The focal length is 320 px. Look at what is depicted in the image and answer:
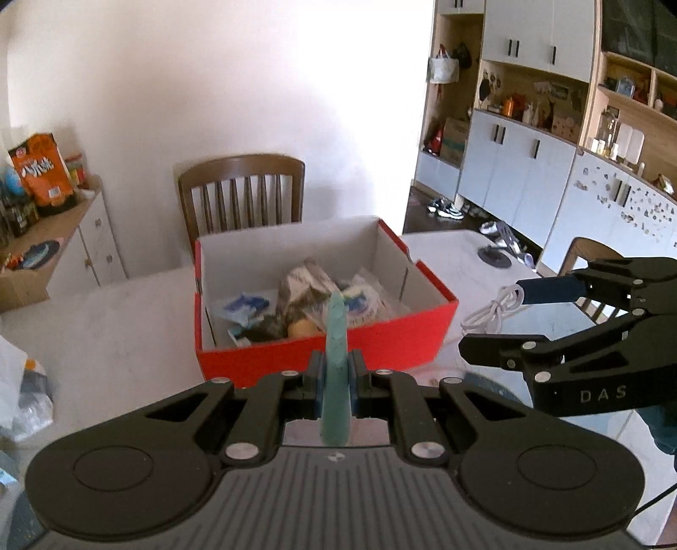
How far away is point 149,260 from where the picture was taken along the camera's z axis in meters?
1.097

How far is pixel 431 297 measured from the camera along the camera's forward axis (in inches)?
15.05

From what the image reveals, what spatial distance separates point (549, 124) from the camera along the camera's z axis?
71.41 inches

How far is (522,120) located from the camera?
6.555 ft

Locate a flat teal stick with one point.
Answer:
[337,334]

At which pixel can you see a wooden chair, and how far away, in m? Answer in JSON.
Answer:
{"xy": [243, 165], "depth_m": 1.026}

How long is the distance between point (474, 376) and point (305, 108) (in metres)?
1.030

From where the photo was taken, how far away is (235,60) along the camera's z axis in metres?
0.818

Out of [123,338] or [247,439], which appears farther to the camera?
[123,338]

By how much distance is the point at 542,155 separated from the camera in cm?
174.7

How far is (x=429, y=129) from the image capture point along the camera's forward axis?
2.750 metres

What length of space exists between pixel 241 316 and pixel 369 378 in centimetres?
31.8

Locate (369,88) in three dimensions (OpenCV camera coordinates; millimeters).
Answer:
(133, -746, 1062)

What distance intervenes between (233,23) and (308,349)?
3.421 feet

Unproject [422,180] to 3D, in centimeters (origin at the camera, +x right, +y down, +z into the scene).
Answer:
(88.7, -101.1, 301.8)

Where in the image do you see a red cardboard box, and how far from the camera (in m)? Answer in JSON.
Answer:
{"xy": [282, 359], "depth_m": 0.286}

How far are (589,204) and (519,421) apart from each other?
221.4 cm

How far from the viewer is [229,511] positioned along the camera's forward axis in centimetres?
4.1

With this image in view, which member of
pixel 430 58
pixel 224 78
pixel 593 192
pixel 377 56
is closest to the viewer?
pixel 224 78

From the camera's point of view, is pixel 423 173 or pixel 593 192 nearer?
pixel 593 192
